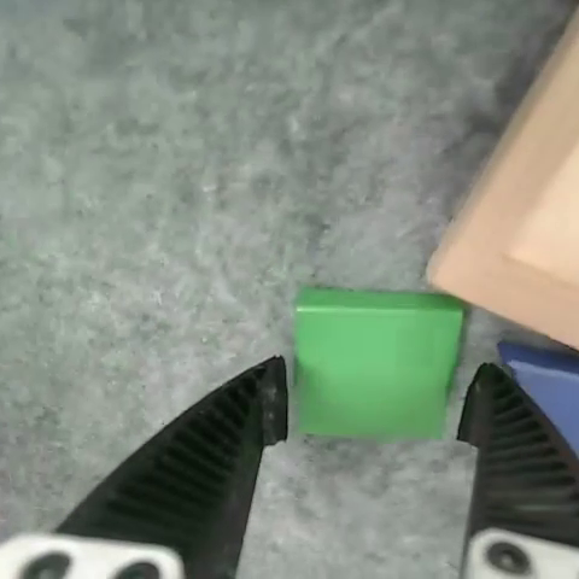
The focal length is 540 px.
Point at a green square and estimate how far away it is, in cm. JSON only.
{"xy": [378, 363], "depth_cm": 12.5}
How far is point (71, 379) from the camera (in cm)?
14.6
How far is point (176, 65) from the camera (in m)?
0.11
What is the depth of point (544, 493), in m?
0.09
